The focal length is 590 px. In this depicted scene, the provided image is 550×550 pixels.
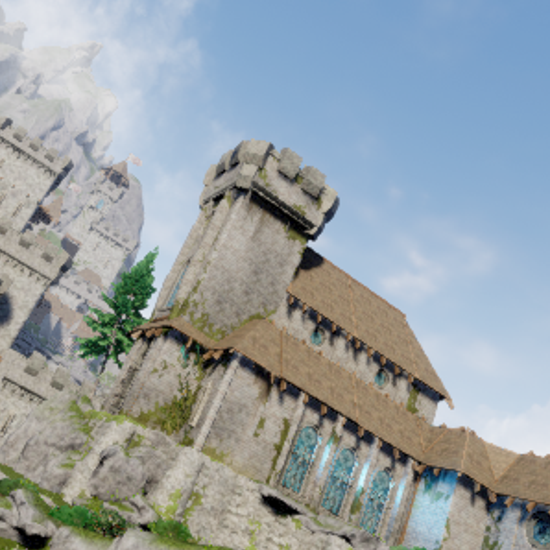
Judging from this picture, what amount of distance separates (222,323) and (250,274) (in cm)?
388

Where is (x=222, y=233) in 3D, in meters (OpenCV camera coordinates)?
(-3.64, -2.84, 38.40)

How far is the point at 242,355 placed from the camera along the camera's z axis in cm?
3432

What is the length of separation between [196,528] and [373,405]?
47.8 feet

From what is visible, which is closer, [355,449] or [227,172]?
[355,449]

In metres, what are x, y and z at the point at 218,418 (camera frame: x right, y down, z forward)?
(-3.31, 7.72, 33.08)

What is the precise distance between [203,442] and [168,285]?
39.9ft

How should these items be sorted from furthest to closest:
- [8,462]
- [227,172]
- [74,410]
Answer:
1. [227,172]
2. [74,410]
3. [8,462]

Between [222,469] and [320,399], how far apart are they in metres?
7.35

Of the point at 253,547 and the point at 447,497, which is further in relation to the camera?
the point at 447,497

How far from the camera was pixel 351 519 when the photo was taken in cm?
3642

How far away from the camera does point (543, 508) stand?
36.1m

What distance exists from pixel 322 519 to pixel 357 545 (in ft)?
7.55

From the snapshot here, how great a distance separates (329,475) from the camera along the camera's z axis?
36.4 meters

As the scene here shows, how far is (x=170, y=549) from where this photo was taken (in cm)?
2089

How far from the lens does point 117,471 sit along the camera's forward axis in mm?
30292

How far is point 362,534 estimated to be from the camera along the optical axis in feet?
100

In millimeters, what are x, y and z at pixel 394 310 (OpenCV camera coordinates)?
(9075, 2616, 48897)

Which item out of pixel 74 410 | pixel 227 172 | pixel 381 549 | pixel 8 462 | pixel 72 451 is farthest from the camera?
pixel 227 172

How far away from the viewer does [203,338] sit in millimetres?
36308

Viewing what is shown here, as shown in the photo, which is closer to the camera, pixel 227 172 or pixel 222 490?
pixel 222 490

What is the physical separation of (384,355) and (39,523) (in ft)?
89.0

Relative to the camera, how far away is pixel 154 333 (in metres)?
35.8
